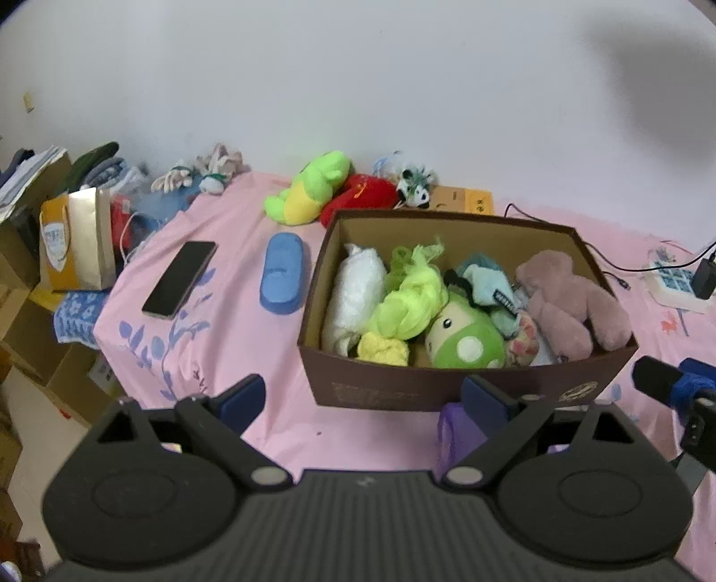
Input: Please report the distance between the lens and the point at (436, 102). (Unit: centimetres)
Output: ~51.8 cm
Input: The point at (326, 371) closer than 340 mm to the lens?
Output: Yes
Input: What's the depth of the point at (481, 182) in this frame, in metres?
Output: ~0.609 m
